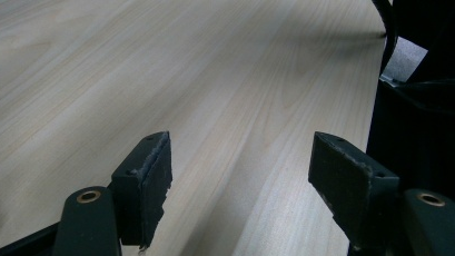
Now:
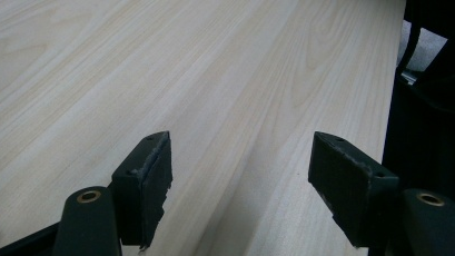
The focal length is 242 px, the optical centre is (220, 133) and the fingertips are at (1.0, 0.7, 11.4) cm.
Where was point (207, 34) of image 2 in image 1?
[204, 38]
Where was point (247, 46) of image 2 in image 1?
[242, 50]
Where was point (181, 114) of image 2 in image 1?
[179, 111]
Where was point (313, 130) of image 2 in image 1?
[302, 130]
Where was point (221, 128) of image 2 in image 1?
[216, 125]
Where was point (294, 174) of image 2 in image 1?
[283, 168]
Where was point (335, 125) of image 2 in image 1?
[322, 125]
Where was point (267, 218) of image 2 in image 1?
[254, 217]
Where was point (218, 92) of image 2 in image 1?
[213, 92]
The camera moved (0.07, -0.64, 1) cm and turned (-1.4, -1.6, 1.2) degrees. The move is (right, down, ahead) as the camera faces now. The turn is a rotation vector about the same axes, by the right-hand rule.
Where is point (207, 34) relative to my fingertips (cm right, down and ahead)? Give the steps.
Same point in image 1: (204, 38)
Lens distortion: small
With the camera's turn undone = (204, 38) rotated by (1.4, 1.6, -1.2) degrees = (209, 32)
Parallax in x = 209 − 207 = 2 px, too small to triangulate
Depth ≈ 19.3 cm
Right of the camera = (x − centre x) × depth / focal length = (207 − 220) × 19.3 / 242 = -1.0 cm
Down from the camera = (y − centre y) × depth / focal length = (34 − 133) × 19.3 / 242 = -7.9 cm
Offset = (right, down, depth) − fingertips = (-1.0, -7.9, 19.3) − (1.0, 0.7, 11.4) = (-2.0, -8.6, 7.9) cm
Is that point where the fingertips would close? no
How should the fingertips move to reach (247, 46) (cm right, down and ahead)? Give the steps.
Same point in image 1: (242, 50)
Lens distortion: small
With the camera's turn undone = (242, 50) rotated by (1.4, 1.6, -1.2) degrees = (247, 43)
Parallax in y = 43 − 46 = -3 px, too small to triangulate
Depth ≈ 19.4 cm
Right of the camera = (x − centre x) × depth / focal length = (247 − 220) × 19.4 / 242 = 2.2 cm
Down from the camera = (y − centre y) × depth / focal length = (46 − 133) × 19.4 / 242 = -7.0 cm
Offset = (right, down, depth) − fingertips = (2.2, -7.0, 19.4) − (1.0, 0.7, 11.4) = (1.2, -7.7, 8.0) cm
Is that point where the fingertips would close? no
